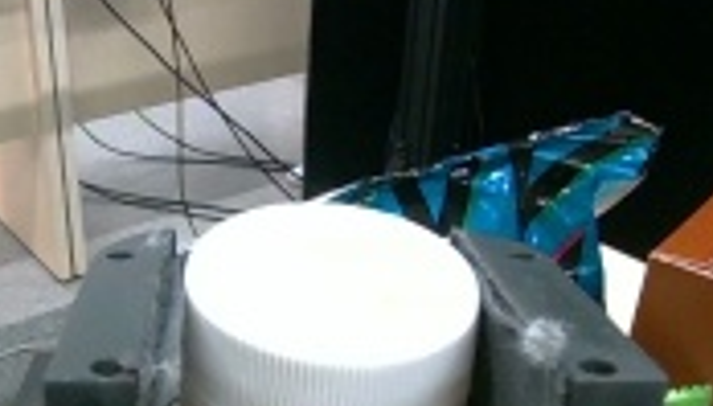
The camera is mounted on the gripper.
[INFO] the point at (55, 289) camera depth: 1.715 m
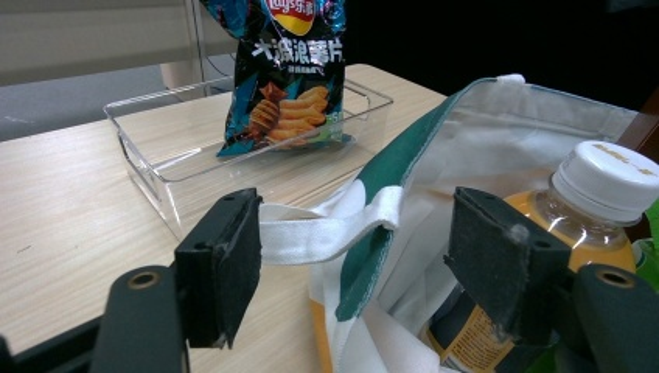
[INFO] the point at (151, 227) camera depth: 0.305 m
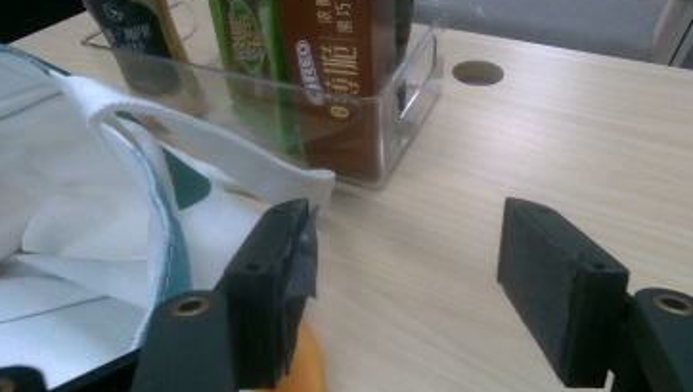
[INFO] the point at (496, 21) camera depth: 1.907 m
